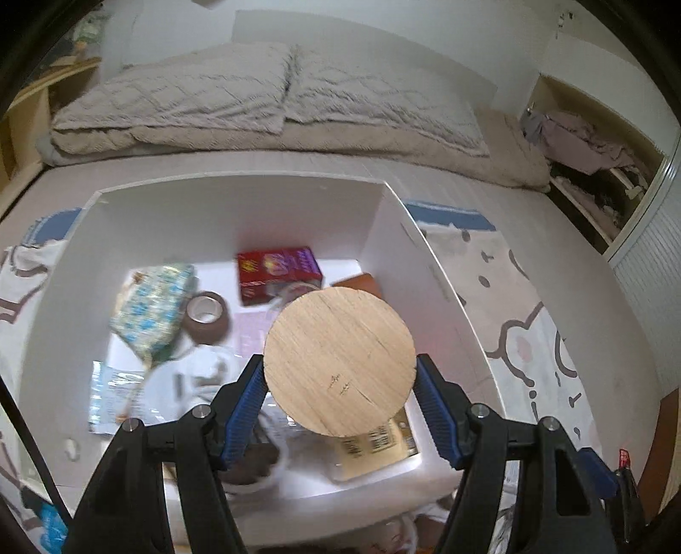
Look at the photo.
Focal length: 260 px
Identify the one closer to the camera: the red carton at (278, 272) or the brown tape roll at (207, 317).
The brown tape roll is nearer.
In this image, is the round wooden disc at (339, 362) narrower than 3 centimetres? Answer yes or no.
no
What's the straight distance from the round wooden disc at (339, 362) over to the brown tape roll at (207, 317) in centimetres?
About 16.0 centimetres, straight-line.
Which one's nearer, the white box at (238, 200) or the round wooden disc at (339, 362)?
That would be the round wooden disc.
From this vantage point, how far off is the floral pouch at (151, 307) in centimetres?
It's about 21.2 centimetres away.
